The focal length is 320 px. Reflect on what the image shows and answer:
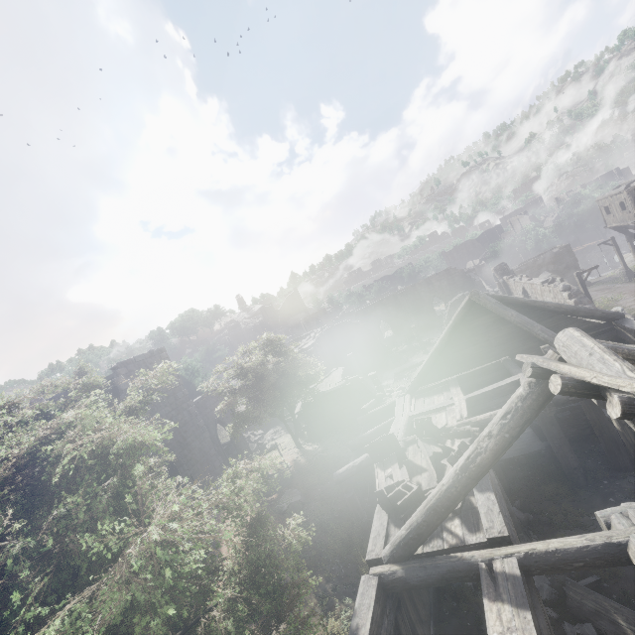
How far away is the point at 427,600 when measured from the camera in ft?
26.7

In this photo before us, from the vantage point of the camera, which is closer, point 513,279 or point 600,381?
point 600,381

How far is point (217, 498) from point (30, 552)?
269cm

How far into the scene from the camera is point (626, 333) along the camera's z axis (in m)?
11.7

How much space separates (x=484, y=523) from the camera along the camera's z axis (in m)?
6.14

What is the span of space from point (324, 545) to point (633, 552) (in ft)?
30.2

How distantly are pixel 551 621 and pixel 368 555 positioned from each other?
510cm

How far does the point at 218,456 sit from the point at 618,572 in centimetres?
2077

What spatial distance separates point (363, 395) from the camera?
778 inches

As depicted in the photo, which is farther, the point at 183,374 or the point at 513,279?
the point at 183,374

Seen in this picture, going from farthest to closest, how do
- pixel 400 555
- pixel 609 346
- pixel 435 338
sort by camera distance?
pixel 435 338
pixel 400 555
pixel 609 346

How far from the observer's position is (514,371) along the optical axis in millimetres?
11836

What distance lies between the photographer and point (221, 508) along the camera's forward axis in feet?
18.5

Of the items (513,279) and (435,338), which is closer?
(513,279)

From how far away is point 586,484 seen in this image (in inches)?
437

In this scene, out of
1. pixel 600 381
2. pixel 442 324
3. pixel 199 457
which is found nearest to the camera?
pixel 600 381

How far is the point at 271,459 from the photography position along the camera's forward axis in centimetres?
643

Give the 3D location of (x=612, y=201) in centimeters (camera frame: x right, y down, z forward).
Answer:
(2738, -1072, 2945)

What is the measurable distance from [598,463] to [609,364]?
1228cm

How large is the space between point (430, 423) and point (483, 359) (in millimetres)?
5797

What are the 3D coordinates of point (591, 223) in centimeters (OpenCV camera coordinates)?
(5940, -2030, 6875)

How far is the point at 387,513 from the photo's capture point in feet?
25.3

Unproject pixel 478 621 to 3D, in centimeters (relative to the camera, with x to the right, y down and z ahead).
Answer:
(399, 752, 785)
